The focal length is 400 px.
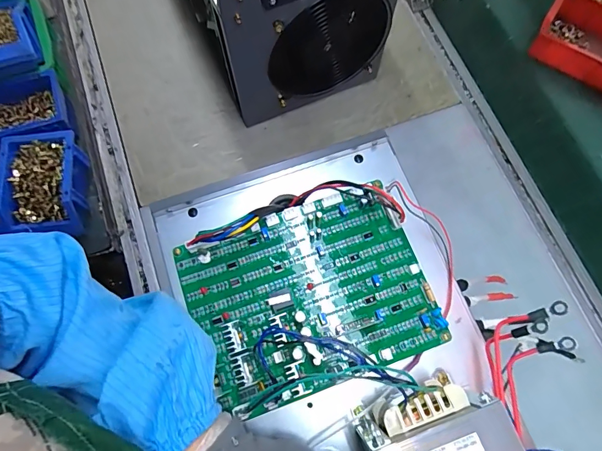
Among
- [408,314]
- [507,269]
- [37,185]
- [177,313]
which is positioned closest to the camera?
[177,313]

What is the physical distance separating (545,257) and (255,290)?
511 mm

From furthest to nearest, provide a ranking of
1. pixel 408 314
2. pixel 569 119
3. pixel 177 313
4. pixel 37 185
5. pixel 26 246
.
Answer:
pixel 569 119 > pixel 37 185 > pixel 408 314 > pixel 177 313 > pixel 26 246

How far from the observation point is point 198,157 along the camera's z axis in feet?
2.294

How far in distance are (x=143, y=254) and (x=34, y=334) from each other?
1.309ft

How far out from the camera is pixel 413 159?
670 mm

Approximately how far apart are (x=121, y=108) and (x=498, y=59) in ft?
2.287

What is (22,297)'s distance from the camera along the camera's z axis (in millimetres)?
259

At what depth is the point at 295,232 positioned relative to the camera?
0.382 meters

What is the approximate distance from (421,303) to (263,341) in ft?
0.473

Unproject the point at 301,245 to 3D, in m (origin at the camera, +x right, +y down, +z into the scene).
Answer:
(0.000, 0.019, 0.377)

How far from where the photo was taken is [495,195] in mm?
670

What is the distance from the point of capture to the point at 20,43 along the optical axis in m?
0.592

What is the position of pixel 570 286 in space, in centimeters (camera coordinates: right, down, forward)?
(42.0, 9.5, 62.6)

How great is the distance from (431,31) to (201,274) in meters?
0.685

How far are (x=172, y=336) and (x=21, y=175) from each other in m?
0.455

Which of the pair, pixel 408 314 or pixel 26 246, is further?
pixel 408 314

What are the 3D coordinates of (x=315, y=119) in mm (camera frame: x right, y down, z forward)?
(25, -190, 721)

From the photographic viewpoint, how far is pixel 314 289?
1.197 feet

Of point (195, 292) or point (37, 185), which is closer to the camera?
point (195, 292)

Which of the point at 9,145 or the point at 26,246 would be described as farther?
the point at 9,145

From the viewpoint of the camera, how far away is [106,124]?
718mm

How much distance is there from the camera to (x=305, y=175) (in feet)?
1.396
